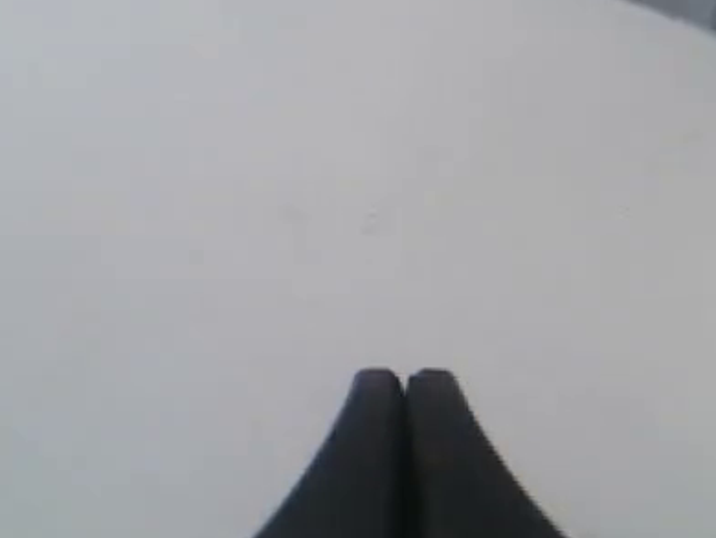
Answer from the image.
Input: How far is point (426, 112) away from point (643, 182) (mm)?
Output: ~137 mm
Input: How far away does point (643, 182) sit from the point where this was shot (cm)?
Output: ~53.2 cm
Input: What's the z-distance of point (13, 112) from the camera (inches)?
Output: ~19.4 in
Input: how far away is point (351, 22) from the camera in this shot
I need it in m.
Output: ~0.607 m
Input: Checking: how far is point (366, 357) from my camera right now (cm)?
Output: ~41.9 cm
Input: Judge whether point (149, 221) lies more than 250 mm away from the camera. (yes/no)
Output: yes
